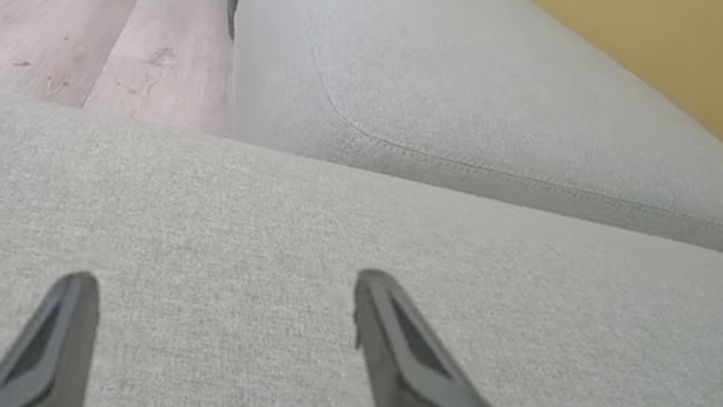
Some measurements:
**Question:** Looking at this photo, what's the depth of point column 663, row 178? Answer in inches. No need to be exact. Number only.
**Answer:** 27

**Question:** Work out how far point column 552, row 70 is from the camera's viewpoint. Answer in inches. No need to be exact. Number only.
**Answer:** 32

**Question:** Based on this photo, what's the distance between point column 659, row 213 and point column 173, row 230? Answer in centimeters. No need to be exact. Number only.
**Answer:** 52

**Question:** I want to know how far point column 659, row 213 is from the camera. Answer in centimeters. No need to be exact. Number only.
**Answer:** 66

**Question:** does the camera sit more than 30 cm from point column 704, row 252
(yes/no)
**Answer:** yes

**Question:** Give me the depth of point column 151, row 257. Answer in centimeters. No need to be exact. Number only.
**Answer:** 25

